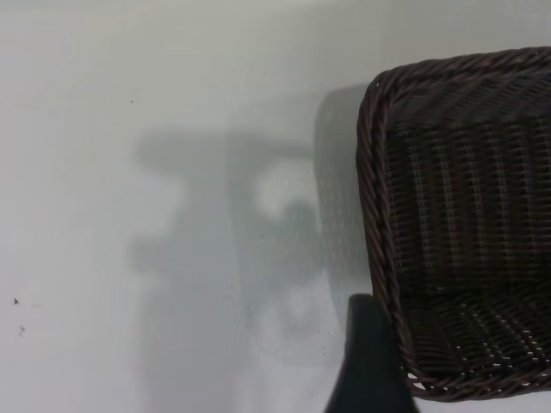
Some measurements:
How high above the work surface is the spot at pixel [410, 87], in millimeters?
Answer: 99
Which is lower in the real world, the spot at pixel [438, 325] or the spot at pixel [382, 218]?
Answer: spot at pixel [438, 325]
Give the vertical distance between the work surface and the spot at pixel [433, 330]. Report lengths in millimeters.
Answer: 49
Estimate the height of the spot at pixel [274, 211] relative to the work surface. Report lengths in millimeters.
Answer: 0
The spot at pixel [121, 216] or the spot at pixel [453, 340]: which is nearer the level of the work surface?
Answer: spot at pixel [121, 216]
